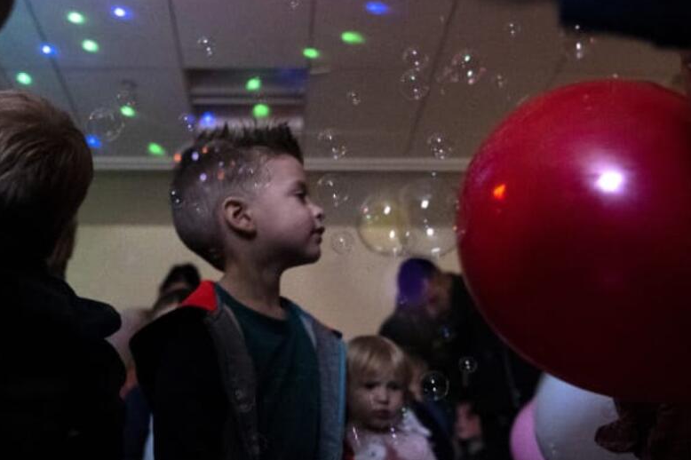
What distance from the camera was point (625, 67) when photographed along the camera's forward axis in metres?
3.77

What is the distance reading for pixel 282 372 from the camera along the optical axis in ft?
4.47

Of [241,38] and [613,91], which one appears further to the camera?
[241,38]

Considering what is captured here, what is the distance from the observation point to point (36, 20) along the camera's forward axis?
133 inches

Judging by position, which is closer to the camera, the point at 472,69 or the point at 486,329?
the point at 472,69

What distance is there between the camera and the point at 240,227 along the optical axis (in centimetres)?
148

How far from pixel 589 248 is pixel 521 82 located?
3280mm

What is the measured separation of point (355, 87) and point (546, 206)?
10.6 feet

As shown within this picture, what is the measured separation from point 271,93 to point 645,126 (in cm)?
337

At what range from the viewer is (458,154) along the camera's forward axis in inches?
180

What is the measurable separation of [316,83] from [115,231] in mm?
1573

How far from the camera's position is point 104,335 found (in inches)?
41.2

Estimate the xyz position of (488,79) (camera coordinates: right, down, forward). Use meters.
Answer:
(0.61, -0.65, 3.90)

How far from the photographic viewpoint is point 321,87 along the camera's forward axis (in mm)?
3932

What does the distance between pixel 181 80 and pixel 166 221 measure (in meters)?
1.19

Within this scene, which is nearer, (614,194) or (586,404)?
(614,194)

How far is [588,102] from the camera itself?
788mm

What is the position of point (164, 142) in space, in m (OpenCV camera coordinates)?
(-0.90, -0.44, 4.47)

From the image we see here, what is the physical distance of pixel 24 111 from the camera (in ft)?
3.51

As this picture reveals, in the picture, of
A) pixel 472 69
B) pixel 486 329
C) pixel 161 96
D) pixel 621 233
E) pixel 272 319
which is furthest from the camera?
pixel 161 96

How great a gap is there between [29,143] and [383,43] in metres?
2.65

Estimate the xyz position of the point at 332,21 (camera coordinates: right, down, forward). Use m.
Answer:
(-0.05, -0.79, 3.40)

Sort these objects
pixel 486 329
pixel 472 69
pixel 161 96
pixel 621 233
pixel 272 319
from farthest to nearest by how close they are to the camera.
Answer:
pixel 161 96 > pixel 486 329 > pixel 472 69 > pixel 272 319 > pixel 621 233
